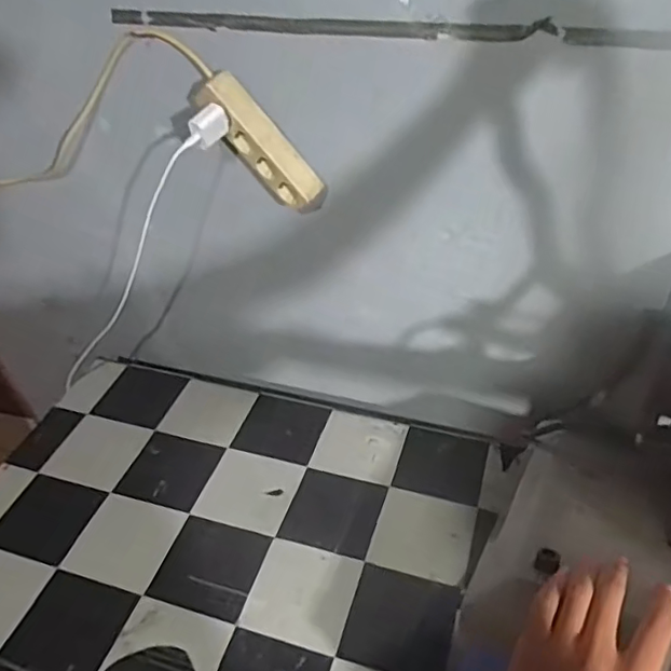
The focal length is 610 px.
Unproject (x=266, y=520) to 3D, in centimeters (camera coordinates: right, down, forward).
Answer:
(-10.1, 27.8, 93.9)

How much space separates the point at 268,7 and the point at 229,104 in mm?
131

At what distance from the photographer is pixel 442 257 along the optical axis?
2.919ft

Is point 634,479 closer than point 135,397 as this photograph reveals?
Yes

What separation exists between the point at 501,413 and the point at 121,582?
0.648 m

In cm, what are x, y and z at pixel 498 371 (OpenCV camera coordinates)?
(27.3, 6.0, 99.9)

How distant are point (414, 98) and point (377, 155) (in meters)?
0.098

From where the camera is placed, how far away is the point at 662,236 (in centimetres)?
75.5

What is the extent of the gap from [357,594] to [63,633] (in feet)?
1.329

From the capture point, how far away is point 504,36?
2.195 feet

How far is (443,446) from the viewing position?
101.5 cm

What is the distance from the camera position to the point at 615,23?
24.65 inches

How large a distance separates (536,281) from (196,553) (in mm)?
633

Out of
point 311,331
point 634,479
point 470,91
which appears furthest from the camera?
point 311,331

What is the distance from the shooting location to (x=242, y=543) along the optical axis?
906 millimetres

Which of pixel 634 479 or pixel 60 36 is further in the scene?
pixel 60 36

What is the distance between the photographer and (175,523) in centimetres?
94.8

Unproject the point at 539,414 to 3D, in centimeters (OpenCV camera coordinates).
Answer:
(34.5, 13.3, 100.8)

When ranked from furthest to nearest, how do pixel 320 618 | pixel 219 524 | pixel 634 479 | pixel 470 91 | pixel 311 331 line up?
pixel 311 331 > pixel 219 524 > pixel 320 618 > pixel 470 91 > pixel 634 479

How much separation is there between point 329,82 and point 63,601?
798mm

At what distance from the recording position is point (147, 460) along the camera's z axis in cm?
105.6

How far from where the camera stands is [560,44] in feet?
2.157
